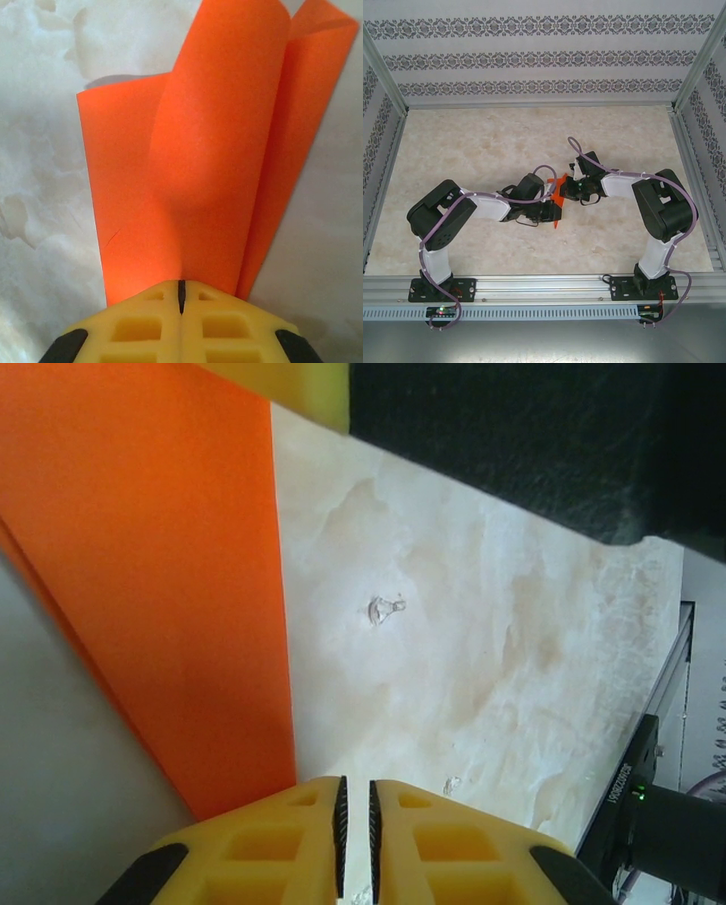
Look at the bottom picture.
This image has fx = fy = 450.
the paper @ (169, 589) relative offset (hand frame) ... left 3.1 centimeters, up 4.7 centimeters, back 0.1 centimeters
